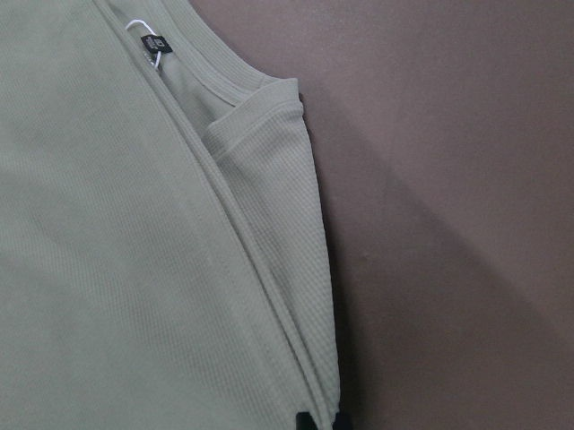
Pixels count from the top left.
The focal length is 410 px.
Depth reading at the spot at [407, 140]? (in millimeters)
211
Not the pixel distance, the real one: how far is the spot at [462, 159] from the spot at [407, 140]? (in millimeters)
28
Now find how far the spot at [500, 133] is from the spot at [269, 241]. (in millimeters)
125
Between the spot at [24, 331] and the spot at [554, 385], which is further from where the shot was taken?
spot at [24, 331]
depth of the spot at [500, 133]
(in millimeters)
202
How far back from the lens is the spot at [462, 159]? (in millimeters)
204
